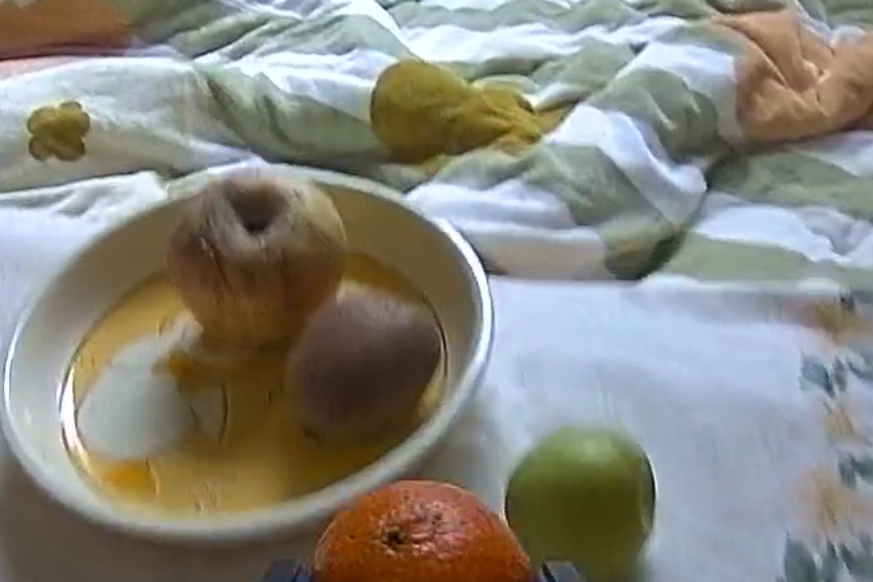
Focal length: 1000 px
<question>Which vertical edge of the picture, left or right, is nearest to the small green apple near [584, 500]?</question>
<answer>right</answer>
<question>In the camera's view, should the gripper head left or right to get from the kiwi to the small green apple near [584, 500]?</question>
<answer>right</answer>
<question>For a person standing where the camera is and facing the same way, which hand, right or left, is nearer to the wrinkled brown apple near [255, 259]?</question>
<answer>left</answer>
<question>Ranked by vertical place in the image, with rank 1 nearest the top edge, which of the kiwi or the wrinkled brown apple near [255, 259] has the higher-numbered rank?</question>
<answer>the kiwi</answer>
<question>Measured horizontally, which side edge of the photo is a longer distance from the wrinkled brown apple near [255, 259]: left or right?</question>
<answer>right</answer>
